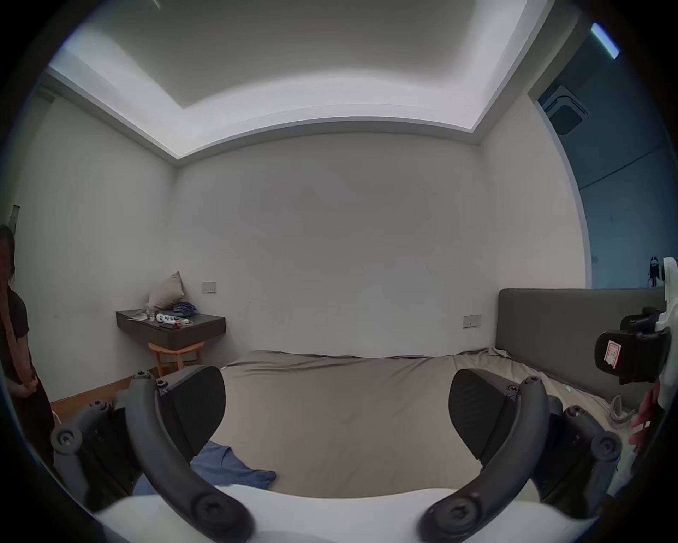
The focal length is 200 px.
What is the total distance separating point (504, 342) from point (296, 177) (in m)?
2.10

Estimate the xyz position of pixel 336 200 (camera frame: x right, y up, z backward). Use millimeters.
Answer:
(-22, 543, -1463)

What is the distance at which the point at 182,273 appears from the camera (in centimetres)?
155.0

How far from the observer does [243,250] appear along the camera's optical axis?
59.12 inches

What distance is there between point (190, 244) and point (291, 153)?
125.5cm

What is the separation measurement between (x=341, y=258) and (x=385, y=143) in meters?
1.07

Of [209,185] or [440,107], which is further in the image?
[209,185]

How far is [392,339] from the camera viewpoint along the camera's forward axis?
1.37 m

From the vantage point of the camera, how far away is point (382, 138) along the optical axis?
146.8cm

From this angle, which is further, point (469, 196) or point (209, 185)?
point (209, 185)

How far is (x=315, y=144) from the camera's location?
1511 millimetres

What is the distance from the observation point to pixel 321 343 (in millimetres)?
1412

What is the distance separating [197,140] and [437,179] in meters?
2.40

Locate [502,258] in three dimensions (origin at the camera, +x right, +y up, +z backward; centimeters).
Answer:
(133.9, 11.1, -129.4)

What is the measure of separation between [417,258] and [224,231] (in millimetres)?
1589

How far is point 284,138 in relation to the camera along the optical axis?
5.018 ft

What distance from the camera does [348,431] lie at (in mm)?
588

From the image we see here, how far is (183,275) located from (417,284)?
2067 millimetres

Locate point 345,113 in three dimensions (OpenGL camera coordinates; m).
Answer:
(0.057, 1.381, -1.392)

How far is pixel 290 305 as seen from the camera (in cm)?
144.6
